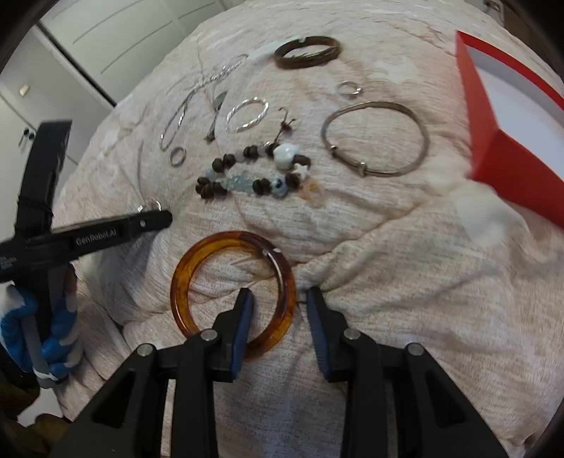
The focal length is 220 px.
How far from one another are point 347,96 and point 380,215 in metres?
0.10

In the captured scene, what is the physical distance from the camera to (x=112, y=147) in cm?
27.1

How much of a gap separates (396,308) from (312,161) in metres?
0.09

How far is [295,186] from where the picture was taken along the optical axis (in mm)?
114

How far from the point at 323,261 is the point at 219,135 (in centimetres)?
13.1

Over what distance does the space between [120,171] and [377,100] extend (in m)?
0.29

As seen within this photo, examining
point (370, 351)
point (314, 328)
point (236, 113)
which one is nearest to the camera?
point (370, 351)

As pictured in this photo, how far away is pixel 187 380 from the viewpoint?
52 millimetres

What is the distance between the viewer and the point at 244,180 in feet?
0.42

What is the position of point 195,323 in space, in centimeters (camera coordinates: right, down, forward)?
(-5.1, 5.2, 11.7)

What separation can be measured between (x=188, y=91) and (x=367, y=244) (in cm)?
28.0

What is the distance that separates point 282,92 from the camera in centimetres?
15.1

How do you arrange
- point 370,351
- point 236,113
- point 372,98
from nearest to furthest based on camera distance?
point 370,351
point 372,98
point 236,113

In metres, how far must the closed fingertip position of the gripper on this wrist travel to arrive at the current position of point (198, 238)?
0.06

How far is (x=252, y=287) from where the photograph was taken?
11.3 centimetres

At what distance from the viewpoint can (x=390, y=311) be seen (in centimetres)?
7.4

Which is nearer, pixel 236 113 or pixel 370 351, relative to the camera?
pixel 370 351

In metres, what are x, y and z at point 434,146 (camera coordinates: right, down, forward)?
(0.089, -0.052, 0.093)

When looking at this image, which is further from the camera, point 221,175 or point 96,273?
point 96,273

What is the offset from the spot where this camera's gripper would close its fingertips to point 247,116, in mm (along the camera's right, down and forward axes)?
(-27, -134, 25)

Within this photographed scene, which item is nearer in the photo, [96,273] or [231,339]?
[231,339]

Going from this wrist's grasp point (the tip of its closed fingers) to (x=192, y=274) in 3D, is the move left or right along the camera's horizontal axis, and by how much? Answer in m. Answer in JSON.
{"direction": "left", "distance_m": 0.054}

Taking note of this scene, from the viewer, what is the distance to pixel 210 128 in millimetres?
169

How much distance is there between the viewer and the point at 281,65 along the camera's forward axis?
16.8 cm

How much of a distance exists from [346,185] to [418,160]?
0.147 ft

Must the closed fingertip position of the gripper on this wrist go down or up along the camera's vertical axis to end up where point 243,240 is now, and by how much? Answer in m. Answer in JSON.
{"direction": "up", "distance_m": 0.035}

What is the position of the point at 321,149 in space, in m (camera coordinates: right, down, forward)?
(0.025, -0.052, 0.118)
